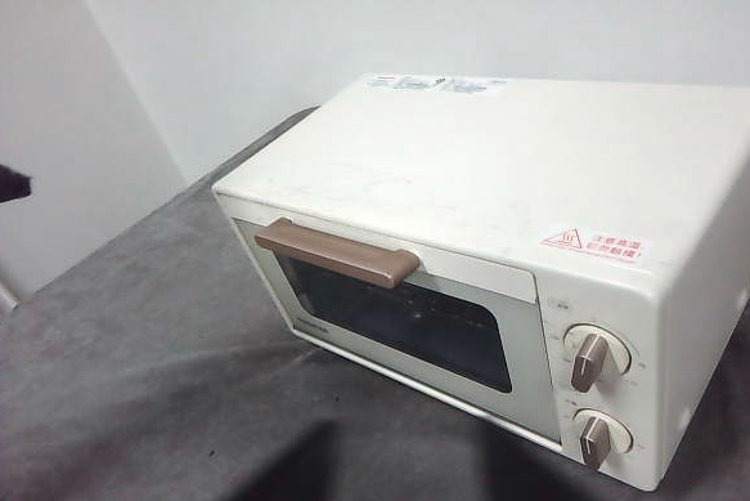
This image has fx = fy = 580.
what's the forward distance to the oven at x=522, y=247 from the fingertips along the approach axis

19.6 cm

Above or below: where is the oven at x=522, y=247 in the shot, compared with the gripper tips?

above

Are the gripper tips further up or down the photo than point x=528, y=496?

up

